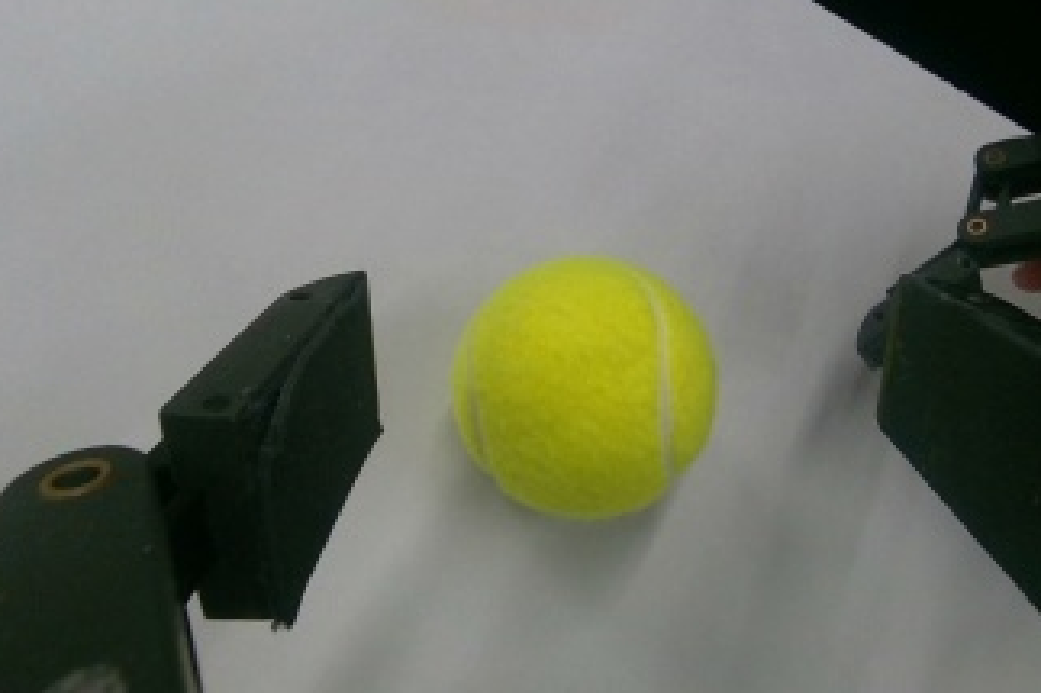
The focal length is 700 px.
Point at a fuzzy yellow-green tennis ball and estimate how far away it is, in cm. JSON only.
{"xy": [588, 388], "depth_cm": 15.0}
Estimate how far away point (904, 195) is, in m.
0.303
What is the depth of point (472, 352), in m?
0.165
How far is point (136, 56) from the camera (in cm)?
23.1
